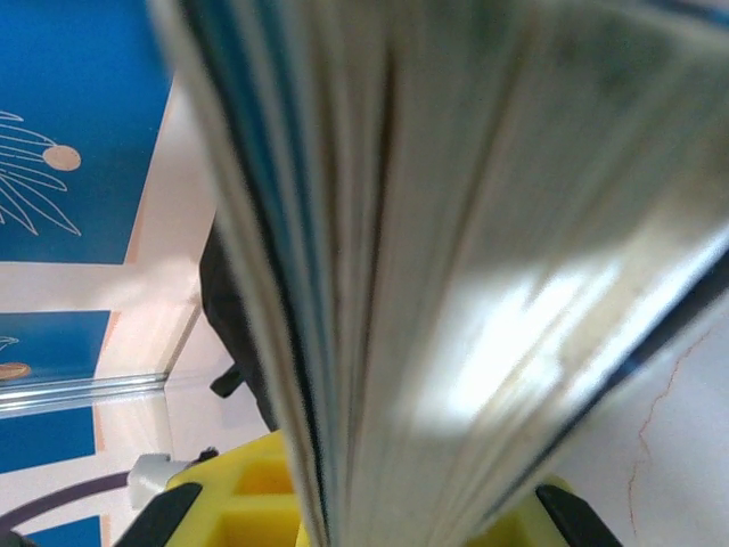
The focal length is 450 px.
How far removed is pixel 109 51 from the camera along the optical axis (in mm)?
411

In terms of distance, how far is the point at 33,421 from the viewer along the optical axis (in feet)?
2.715

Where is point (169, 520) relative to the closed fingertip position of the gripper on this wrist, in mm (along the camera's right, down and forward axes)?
(-26, -3, -39)

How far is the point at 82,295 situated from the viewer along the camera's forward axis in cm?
67.3

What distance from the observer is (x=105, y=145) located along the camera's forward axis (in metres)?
0.487

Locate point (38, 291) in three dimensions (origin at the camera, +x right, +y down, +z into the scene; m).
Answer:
(-0.465, 0.025, 0.636)

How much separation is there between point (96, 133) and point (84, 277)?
261 mm

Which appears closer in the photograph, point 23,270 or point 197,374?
point 23,270

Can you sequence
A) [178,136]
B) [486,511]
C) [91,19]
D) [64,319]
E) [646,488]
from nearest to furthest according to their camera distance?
1. [486,511]
2. [646,488]
3. [91,19]
4. [178,136]
5. [64,319]

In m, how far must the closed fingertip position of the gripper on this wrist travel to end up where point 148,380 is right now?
0.996

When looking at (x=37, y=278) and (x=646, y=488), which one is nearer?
(x=646, y=488)

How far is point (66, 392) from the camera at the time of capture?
86.5 centimetres

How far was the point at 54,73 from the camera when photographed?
0.411 m

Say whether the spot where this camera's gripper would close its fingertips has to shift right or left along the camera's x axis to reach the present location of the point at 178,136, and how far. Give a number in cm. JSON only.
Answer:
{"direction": "left", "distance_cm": 21.1}

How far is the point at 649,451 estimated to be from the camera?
0.721 ft

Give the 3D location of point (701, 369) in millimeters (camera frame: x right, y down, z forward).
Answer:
(155, 44, 203)

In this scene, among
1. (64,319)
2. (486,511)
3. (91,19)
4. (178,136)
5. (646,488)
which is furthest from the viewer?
(64,319)

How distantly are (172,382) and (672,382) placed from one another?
89.2cm

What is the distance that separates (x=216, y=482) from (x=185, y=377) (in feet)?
2.779

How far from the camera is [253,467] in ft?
0.225

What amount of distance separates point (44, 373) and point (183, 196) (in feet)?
1.654

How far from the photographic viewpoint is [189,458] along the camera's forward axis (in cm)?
80.4

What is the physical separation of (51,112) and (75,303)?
13.74 inches

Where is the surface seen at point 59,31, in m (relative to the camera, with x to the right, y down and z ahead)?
(-0.262, -0.210, 0.385)

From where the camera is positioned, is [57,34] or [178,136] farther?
[178,136]

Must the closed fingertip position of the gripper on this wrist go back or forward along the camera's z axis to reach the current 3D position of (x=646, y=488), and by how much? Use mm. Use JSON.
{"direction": "forward", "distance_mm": 126}

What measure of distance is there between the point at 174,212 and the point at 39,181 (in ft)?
0.498
